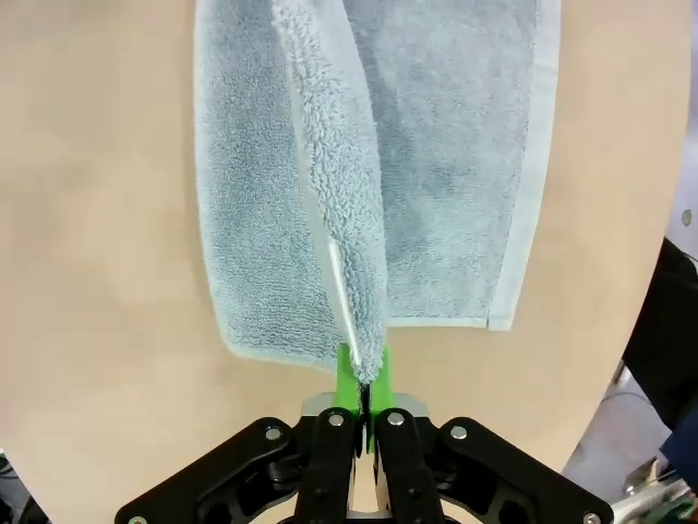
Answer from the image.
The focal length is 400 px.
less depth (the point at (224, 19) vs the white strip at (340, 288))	The white strip at (340, 288).
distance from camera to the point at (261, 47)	0.162 m.
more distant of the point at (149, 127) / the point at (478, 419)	The point at (478, 419).
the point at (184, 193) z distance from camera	0.194 m.
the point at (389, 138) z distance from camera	0.193 m.
